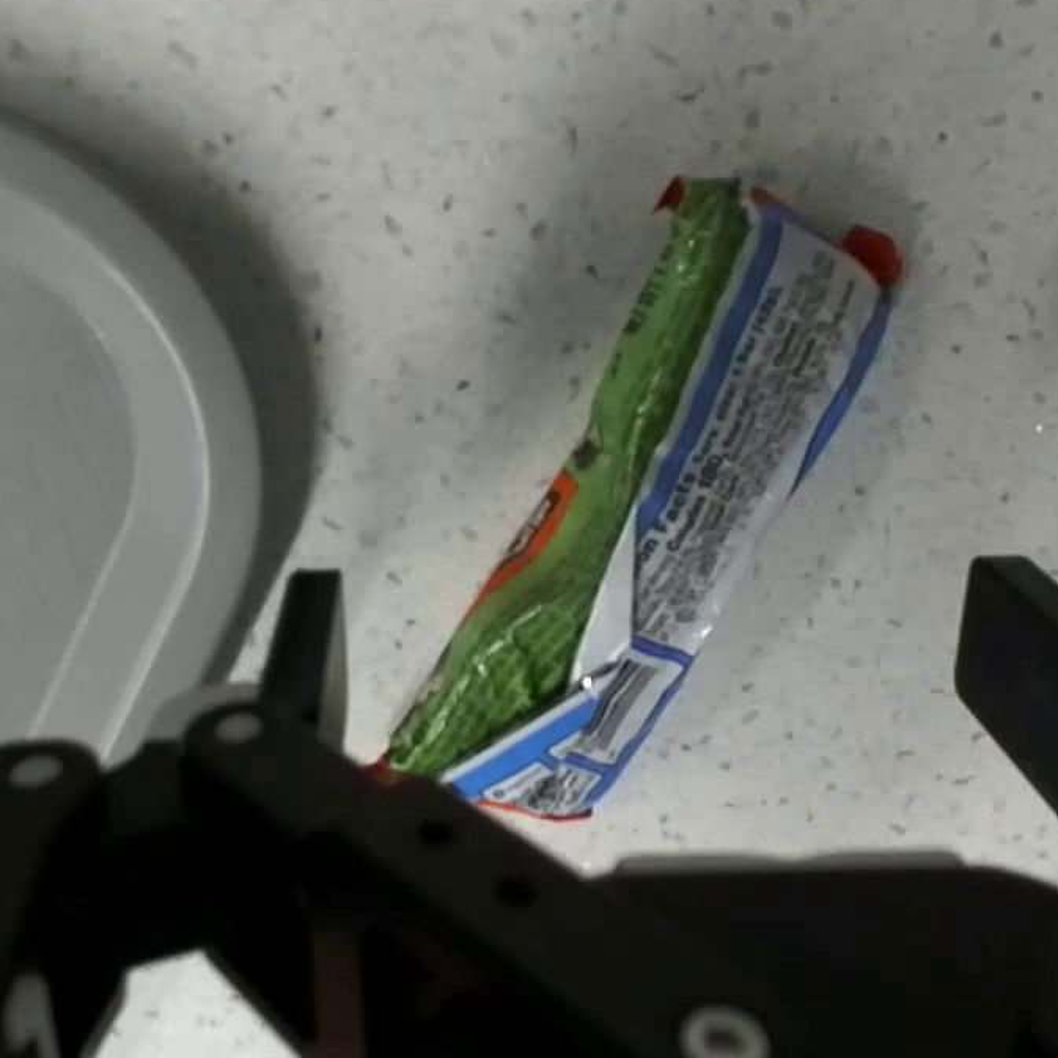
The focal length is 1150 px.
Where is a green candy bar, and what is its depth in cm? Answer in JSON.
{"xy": [500, 678], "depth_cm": 19.5}
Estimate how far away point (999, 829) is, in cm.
25.3
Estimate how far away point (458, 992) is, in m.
0.083
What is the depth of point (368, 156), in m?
0.186
